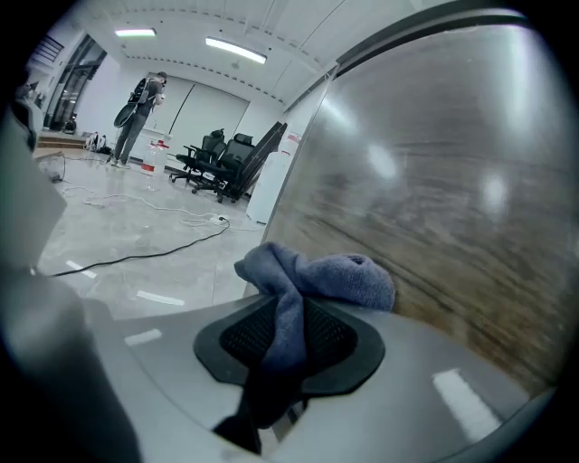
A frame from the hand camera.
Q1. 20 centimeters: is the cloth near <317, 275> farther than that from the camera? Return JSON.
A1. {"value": false}

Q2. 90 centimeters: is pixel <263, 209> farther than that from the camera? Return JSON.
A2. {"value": true}

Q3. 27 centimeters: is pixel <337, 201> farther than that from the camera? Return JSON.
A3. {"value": false}

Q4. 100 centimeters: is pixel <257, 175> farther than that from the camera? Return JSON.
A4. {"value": true}

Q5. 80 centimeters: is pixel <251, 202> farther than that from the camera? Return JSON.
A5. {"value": true}

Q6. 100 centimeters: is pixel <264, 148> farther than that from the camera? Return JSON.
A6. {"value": true}

